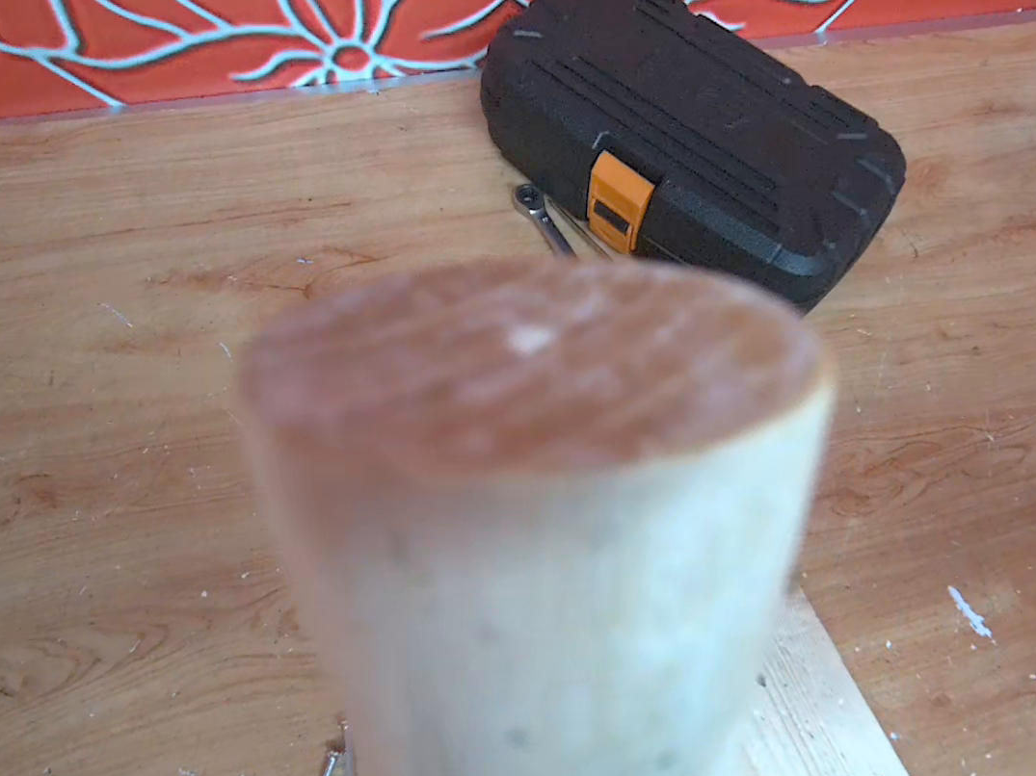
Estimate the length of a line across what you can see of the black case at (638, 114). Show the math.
Actual span ≈ 24.3 cm
Endpoints: (500, 29), (861, 252)
Span in pixels = √((861 − 500)² + (252 − 29)²) = 424 px
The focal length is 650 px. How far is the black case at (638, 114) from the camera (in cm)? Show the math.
Distance = focal length × actual span ÷ span in pixels = 650 × 24.3 ÷ 424 = 37.3 cm
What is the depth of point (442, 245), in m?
0.40
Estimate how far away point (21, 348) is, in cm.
34.8
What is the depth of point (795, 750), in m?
0.28
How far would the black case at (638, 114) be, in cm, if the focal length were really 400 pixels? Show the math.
Distance = focal length × actual span ÷ span in pixels = 400 × 24.3 ÷ 424 = 22.9 cm
